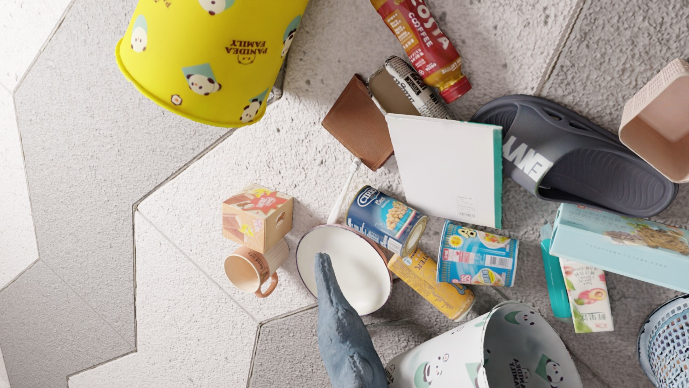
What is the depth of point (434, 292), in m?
0.784
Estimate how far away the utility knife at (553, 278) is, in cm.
73.3
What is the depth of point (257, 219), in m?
0.869
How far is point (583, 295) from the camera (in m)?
0.680
